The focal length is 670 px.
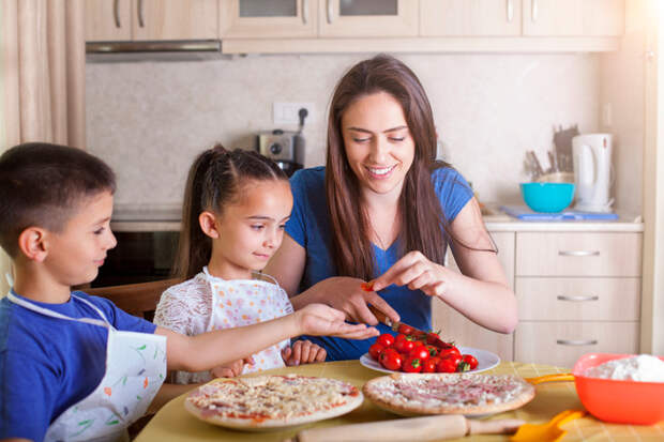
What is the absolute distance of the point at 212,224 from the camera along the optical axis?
1436mm

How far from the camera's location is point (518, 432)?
0.84m

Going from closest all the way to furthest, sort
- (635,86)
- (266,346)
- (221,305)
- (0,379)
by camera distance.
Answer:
(0,379) < (266,346) < (221,305) < (635,86)

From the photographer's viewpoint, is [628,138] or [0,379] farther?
[628,138]

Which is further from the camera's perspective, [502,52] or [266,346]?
[502,52]

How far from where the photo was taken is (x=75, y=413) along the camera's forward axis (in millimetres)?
1016

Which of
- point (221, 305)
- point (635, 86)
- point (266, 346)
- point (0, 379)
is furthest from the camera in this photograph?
point (635, 86)

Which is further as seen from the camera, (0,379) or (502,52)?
(502,52)

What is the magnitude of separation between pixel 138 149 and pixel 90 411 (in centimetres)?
250

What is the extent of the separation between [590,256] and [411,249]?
144 centimetres

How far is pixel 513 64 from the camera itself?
10.8 ft

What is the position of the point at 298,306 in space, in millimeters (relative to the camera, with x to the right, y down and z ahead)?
(-77, 195, 1535)

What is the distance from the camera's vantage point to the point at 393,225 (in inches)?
65.8

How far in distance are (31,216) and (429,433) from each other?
0.64 m

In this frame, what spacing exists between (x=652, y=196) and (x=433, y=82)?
1.15 m

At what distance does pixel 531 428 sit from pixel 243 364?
65 centimetres

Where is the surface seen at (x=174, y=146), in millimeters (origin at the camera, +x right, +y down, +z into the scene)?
(-787, -373, 3357)

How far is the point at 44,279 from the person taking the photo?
1.00m

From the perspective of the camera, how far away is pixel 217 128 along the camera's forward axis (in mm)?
3357

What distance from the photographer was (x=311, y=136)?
3.31 m

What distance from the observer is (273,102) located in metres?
3.33

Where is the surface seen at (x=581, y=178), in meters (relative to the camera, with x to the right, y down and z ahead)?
(1.12, -0.19, 3.04)

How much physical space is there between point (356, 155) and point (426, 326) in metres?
0.46
